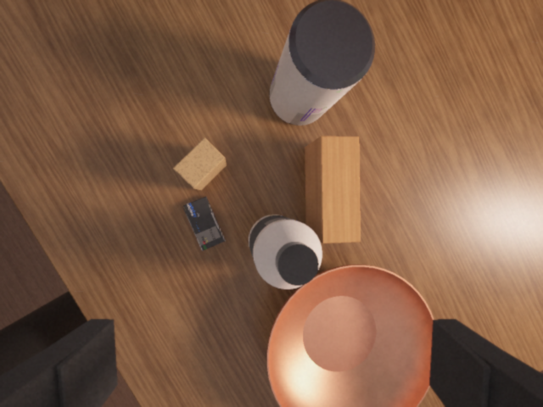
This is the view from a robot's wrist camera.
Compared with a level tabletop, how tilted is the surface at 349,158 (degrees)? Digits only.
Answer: 0
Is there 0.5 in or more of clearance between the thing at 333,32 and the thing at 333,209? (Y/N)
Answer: Y.
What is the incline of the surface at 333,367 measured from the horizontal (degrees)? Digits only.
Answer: 1
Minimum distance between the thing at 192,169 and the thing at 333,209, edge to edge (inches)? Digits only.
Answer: 3.5
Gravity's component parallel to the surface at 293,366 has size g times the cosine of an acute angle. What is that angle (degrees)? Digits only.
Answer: 58
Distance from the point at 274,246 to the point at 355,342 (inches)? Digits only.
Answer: 7.7
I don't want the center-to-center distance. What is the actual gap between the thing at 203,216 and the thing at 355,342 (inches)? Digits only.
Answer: 3.5
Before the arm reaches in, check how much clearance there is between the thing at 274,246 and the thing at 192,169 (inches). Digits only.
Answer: 2.6
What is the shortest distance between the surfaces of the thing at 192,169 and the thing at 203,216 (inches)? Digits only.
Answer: 0.3
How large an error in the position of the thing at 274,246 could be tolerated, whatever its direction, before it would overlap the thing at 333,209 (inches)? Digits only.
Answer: 0.3
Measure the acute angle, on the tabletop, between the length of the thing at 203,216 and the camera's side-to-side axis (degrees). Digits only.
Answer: 67
